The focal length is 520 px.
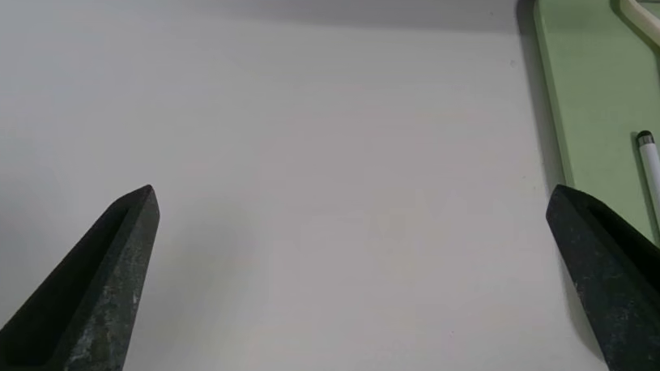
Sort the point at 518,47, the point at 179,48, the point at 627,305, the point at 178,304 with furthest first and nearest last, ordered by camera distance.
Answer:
the point at 518,47 → the point at 179,48 → the point at 178,304 → the point at 627,305

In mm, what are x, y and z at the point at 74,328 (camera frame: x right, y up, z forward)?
(-39, -22, 76)

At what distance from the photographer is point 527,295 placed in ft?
0.961

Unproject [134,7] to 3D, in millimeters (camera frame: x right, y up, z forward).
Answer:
(-124, 112, 330)

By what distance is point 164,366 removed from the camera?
0.823 ft

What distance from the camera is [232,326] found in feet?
0.865

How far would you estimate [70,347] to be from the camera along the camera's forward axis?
0.073 meters

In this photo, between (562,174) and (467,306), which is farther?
(562,174)

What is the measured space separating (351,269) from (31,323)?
0.711 feet

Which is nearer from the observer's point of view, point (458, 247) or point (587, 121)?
point (458, 247)

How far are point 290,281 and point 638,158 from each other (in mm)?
235

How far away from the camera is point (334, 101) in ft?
1.063

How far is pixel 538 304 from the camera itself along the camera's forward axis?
292 mm

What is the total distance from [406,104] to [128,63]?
0.563ft

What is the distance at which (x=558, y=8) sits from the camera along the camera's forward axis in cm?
37.7

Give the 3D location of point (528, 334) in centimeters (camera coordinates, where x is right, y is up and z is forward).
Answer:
(10.8, -8.2, 28.4)

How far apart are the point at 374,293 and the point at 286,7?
194 mm

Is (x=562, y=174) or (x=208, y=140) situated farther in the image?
(x=562, y=174)

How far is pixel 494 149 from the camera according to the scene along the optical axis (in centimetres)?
32.7

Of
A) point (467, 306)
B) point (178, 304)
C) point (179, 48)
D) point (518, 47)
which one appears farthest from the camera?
point (518, 47)

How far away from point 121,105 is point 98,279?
0.240 m

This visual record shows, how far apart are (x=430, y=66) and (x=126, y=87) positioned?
0.621 feet

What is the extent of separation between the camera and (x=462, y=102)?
337 mm
